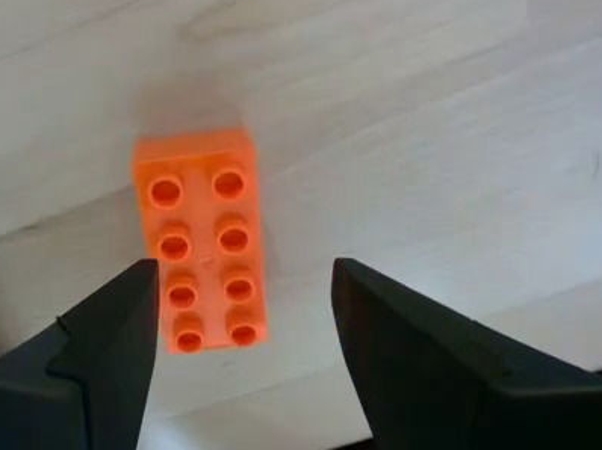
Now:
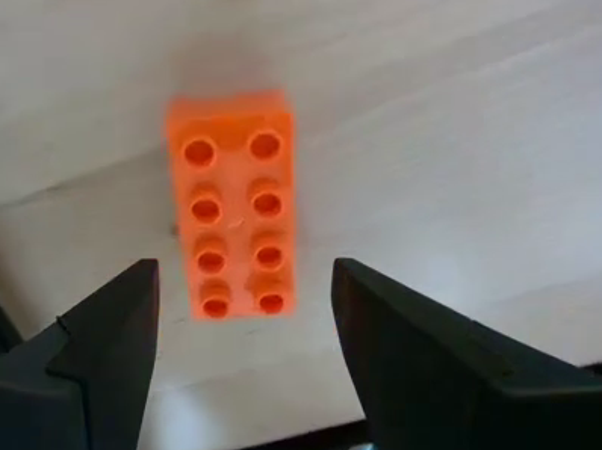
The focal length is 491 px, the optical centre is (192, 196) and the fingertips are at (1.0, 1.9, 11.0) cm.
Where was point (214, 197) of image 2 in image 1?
[182, 234]
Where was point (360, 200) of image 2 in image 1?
[327, 229]
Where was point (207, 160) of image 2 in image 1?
[174, 199]
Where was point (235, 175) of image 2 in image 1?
[201, 212]
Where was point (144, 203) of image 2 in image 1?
[115, 240]
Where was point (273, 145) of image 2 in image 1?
[237, 182]
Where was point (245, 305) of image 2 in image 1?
[218, 338]
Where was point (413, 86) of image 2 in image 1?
[374, 120]
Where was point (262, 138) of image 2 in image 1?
[226, 175]
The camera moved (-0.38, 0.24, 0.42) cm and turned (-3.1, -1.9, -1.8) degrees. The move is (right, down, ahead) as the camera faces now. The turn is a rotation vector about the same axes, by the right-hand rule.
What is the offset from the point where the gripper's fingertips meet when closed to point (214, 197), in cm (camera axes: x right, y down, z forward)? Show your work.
Same point in image 1: (182, 234)
Lens distortion: small, but there's too little parallax to triangulate reliably
Estimated depth: about 12.3 cm
Right of the camera = (x - centre x) * depth / focal length = (214 - 192) * 12.3 / 491 = 0.6 cm
Down from the camera = (y - centre y) * depth / focal length = (197 - 196) * 12.3 / 491 = 0.0 cm
Offset = (right, down, depth) - fingertips = (0.6, 0.0, 12.3) - (1.0, 1.9, 11.0) = (-0.4, -1.9, 1.3) cm
Is that point where the fingertips would close? no
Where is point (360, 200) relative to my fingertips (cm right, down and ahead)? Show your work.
Same point in image 1: (327, 229)
Lens distortion: small, but there's too little parallax to triangulate reliably
Estimated depth: about 16.4 cm
Right of the camera = (x - centre x) * depth / focal length = (360 - 192) * 16.4 / 491 = 5.6 cm
Down from the camera = (y - centre y) * depth / focal length = (200 - 196) * 16.4 / 491 = 0.1 cm
Offset = (right, down, depth) - fingertips = (5.6, 0.1, 16.4) - (1.0, 1.9, 11.0) = (4.6, -1.8, 5.4) cm
Is that point where the fingertips would close? no
